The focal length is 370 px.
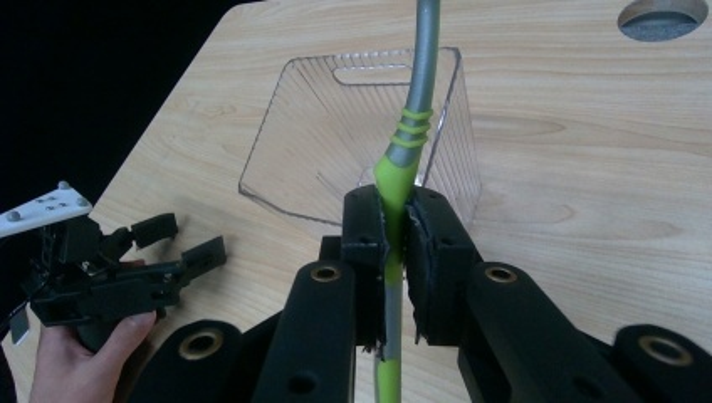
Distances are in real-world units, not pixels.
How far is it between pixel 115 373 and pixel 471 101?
348 mm

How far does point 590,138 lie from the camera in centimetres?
24.3

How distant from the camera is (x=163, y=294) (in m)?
0.269

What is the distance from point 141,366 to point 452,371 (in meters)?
0.267

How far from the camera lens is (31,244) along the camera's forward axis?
24.7 cm

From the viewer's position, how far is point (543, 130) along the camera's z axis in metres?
0.261

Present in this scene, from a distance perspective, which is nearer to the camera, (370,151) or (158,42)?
(370,151)

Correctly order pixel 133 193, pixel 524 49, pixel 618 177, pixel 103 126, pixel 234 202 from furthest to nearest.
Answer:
pixel 103 126 > pixel 133 193 > pixel 234 202 > pixel 524 49 > pixel 618 177

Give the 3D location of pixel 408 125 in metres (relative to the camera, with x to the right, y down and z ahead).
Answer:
(0.013, -0.018, 0.088)

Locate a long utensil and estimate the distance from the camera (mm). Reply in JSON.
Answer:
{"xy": [407, 138], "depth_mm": 89}

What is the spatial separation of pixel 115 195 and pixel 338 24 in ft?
1.155

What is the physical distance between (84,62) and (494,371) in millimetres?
1143

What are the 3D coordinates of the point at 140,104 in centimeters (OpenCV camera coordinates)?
(-60.6, -27.1, 102.3)

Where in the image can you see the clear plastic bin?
(294, 141)

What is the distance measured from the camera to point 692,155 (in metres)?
0.213

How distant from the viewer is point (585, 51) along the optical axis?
0.904 feet

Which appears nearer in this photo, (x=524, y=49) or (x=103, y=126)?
(x=524, y=49)

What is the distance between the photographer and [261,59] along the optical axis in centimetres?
46.4

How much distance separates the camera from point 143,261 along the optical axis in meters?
0.342
